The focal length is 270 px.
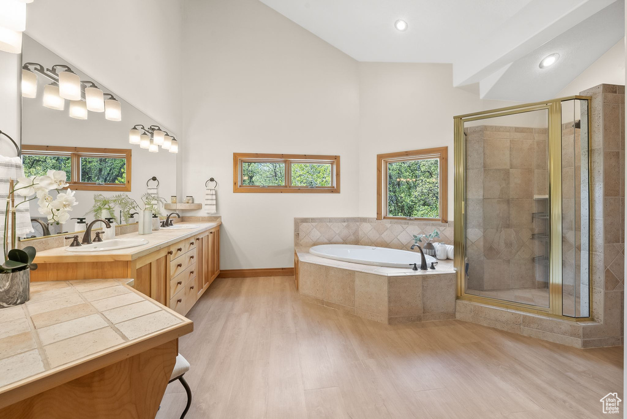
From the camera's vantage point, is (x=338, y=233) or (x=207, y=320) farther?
(x=338, y=233)

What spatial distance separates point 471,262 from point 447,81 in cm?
248

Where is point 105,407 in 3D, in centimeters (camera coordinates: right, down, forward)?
(-55, 53, 73)

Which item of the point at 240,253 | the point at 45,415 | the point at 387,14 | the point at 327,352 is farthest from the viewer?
the point at 240,253

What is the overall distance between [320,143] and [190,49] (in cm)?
239

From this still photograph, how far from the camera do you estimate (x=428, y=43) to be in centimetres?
339

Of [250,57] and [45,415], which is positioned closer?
[45,415]

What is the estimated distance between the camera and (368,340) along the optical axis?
2250 millimetres

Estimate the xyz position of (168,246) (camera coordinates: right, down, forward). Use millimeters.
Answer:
(-1180, 301, 2211)

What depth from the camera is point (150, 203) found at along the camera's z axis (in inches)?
116

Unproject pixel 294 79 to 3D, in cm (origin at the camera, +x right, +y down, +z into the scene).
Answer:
(-30, -202, 426)

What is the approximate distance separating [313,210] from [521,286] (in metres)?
2.71

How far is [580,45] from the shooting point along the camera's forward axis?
2.57 meters

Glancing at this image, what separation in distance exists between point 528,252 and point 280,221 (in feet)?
9.94

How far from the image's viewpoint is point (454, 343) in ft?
7.16

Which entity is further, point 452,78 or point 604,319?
point 452,78

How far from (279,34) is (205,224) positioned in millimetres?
3113

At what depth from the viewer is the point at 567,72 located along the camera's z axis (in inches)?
112

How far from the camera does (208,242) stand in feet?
11.3

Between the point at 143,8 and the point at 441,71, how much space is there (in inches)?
144

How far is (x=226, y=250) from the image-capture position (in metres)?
4.13

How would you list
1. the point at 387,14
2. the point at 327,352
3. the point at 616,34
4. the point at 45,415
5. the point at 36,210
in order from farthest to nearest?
the point at 387,14, the point at 616,34, the point at 327,352, the point at 36,210, the point at 45,415

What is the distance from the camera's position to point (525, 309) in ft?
7.77
